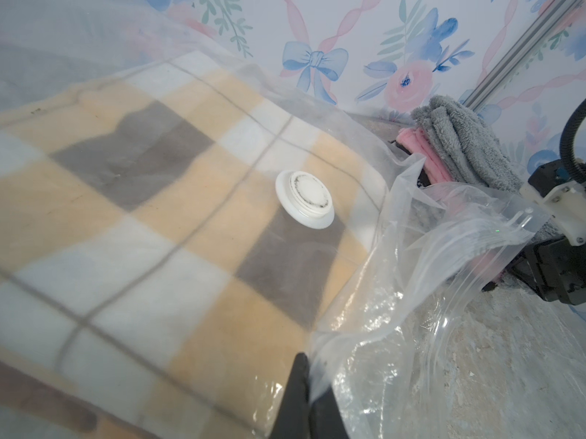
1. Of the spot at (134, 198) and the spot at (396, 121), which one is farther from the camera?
It's the spot at (396, 121).
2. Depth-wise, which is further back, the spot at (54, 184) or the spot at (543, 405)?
It would be the spot at (543, 405).
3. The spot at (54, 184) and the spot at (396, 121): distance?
Straight line: 731 mm.
